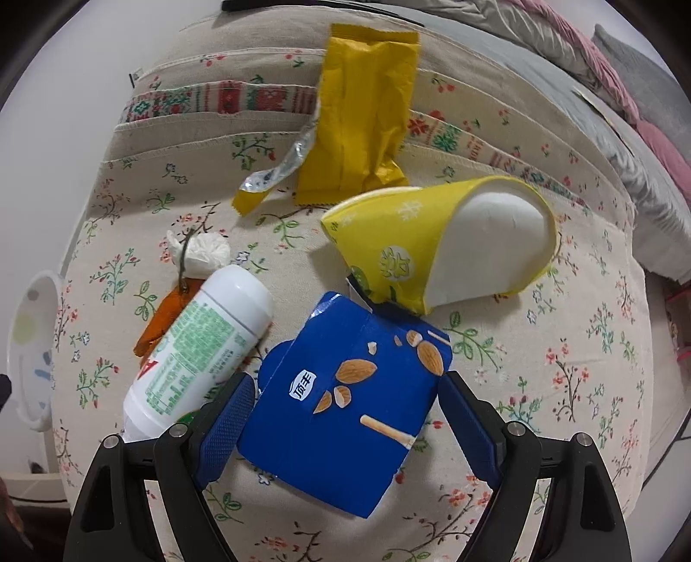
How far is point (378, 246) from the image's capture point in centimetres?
10.8

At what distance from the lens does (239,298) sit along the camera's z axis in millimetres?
110

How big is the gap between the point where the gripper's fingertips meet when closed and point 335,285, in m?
0.051

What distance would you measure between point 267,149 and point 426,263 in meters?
0.129

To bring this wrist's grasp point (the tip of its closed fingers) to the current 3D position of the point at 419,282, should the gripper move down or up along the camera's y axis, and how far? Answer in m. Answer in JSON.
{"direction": "up", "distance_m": 0.046}

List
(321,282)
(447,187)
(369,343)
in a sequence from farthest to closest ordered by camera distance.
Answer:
(321,282) → (369,343) → (447,187)

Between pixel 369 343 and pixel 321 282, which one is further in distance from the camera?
pixel 321 282

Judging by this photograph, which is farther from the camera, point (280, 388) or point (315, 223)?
point (315, 223)

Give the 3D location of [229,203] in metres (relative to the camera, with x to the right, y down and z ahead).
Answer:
(-0.083, -0.071, 0.165)

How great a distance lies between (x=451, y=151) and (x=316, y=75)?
10.6 centimetres

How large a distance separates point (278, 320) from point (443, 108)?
17.3 cm

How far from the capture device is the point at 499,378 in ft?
0.443

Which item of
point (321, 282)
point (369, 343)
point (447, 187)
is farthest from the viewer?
point (321, 282)

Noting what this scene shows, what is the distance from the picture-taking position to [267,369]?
0.376 ft

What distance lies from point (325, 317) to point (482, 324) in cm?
9.5

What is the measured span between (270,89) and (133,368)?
0.191 meters

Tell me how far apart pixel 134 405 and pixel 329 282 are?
12.2 centimetres

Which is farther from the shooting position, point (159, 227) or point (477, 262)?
point (159, 227)

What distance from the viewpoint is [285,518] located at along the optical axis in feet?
0.338

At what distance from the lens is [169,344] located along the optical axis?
3.87 inches

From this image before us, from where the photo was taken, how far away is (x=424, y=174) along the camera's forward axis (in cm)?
16.9

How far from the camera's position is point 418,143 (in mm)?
154

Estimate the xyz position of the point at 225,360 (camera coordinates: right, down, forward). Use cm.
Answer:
(-5.4, 2.5, 10.8)

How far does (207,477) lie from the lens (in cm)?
6.0

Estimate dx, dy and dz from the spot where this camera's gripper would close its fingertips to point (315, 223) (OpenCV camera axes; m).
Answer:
(-0.020, -0.087, 0.031)

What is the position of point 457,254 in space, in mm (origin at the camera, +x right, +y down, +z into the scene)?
(48, -22, 109)

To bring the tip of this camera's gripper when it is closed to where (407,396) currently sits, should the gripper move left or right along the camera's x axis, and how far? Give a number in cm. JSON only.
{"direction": "right", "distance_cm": 2.6}
